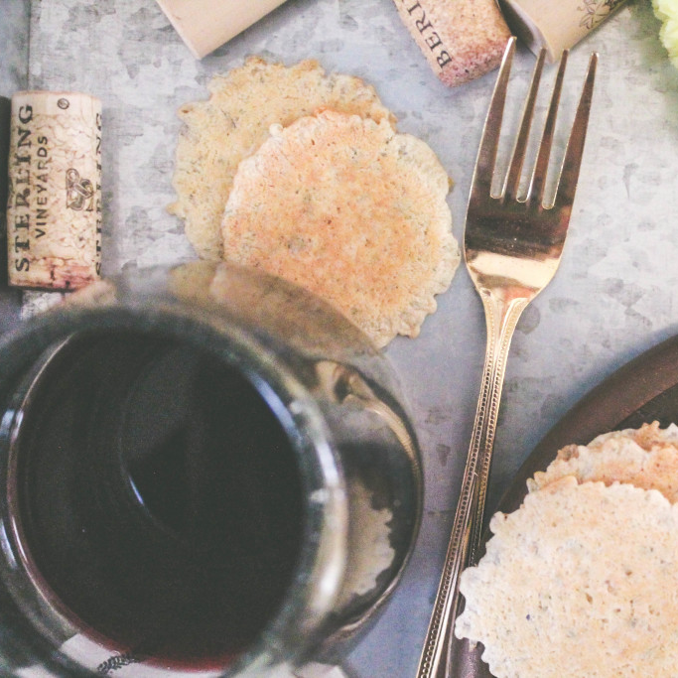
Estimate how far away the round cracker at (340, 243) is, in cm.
39.2
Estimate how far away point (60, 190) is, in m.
0.384
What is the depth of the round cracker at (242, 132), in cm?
39.6
